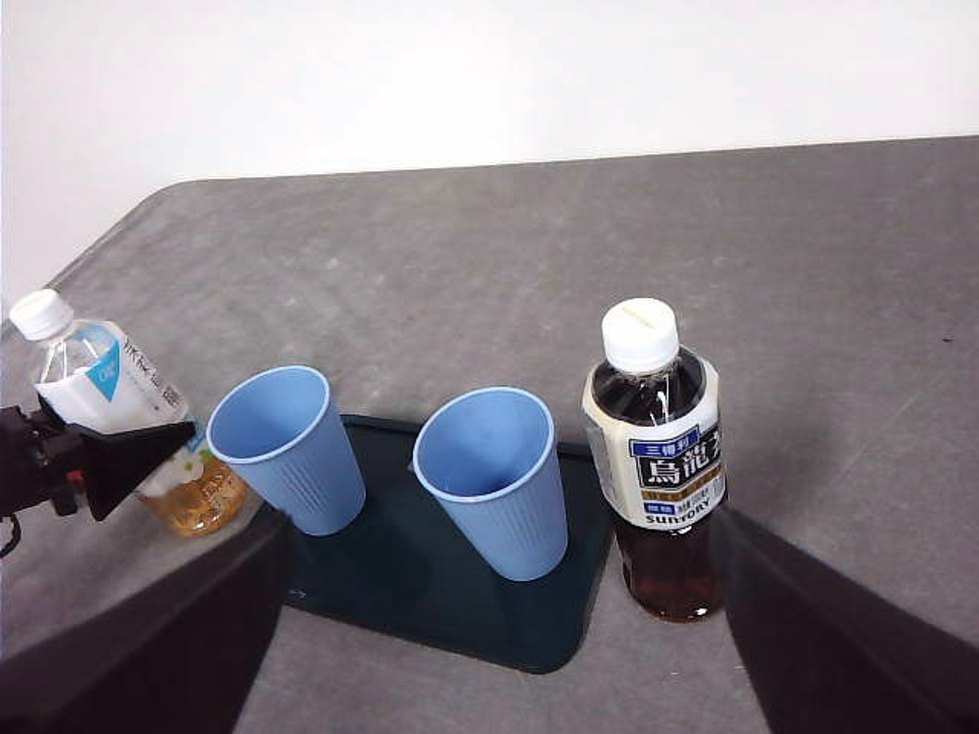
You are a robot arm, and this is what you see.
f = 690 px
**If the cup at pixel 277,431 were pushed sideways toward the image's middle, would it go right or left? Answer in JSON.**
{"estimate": "right"}

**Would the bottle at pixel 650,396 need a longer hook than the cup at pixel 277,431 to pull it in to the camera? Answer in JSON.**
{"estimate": "no"}

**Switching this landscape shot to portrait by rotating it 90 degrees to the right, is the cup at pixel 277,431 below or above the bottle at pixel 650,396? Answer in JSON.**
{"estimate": "above"}

